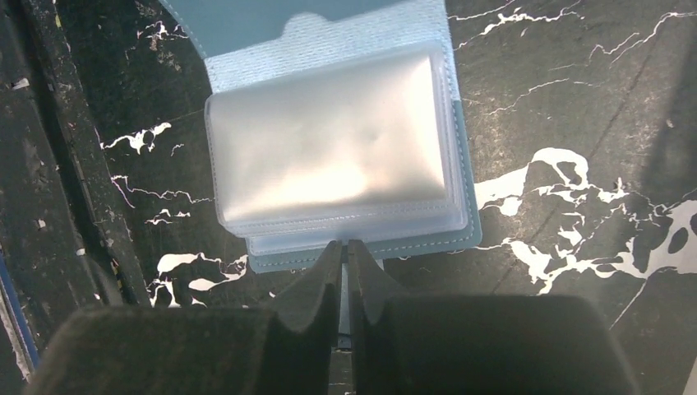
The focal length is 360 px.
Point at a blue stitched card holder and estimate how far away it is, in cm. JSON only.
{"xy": [334, 123], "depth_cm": 12.9}
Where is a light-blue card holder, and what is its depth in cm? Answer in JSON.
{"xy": [265, 40], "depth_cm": 15.3}
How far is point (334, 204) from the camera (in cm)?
13.3
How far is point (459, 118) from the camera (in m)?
0.139
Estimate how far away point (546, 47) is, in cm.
13.0
